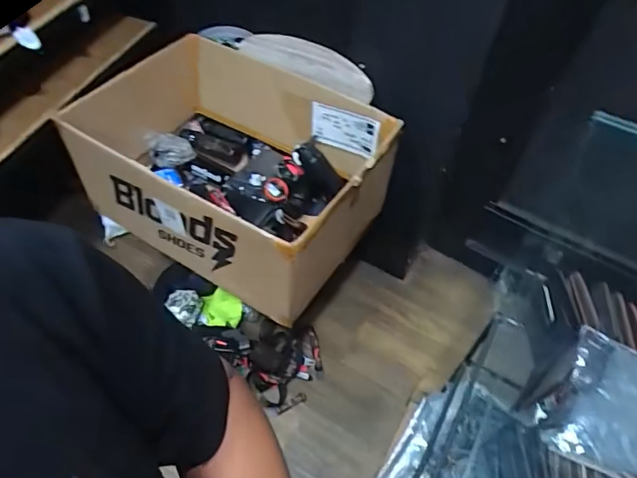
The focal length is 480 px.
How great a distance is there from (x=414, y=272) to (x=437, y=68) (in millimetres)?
883

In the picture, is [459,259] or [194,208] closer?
[194,208]

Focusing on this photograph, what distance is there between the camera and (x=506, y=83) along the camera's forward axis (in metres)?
1.208

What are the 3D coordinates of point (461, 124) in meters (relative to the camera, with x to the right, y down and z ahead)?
(0.398, -0.319, 1.352)

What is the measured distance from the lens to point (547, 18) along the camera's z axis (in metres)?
1.041

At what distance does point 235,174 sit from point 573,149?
96.6 cm

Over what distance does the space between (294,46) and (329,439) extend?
1.197 metres

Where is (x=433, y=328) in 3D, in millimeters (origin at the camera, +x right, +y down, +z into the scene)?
(383, 298, 1612)

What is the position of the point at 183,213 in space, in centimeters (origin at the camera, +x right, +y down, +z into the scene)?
(-31.3, -5.9, 112.2)

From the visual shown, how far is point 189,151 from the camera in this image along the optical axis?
145.0 centimetres

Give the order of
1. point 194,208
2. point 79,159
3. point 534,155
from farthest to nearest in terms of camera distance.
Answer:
point 534,155, point 79,159, point 194,208

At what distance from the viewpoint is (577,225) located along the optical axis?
1530 millimetres

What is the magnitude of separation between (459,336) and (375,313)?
0.295 metres

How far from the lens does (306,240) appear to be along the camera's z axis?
3.067ft

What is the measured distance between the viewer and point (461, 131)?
4.501 ft

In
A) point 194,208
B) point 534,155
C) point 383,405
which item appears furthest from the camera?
point 383,405

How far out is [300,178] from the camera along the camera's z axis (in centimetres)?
144.6

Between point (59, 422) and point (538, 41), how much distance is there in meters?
1.186

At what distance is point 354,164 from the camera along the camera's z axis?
4.561ft

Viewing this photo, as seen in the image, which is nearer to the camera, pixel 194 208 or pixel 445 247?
pixel 194 208

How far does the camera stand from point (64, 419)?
0.872 ft

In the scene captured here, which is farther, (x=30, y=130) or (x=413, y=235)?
(x=413, y=235)

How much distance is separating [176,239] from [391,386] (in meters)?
0.827
